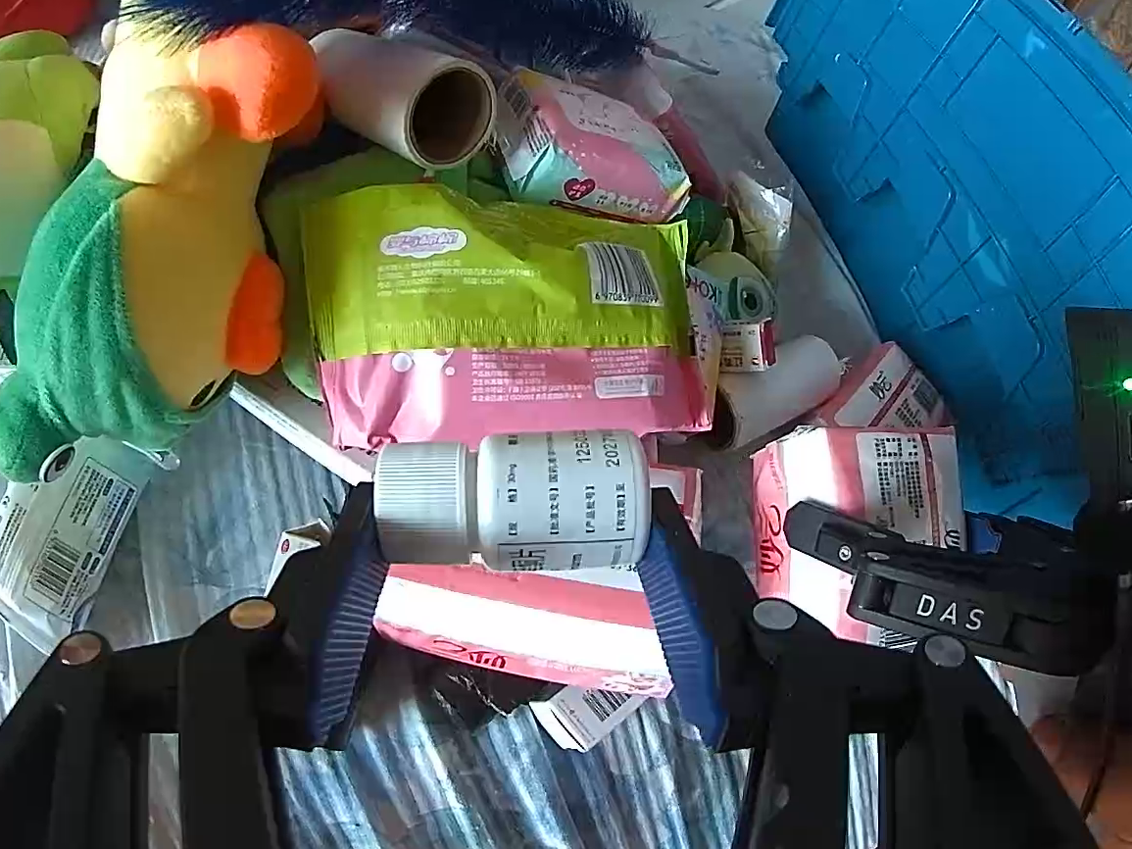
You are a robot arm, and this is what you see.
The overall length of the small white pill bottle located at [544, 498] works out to 5.0 centimetres.
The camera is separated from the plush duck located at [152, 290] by 16.3 centimetres.
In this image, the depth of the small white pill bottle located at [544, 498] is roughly 10.5 centimetres.
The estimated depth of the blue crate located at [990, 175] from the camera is 27.6 centimetres.
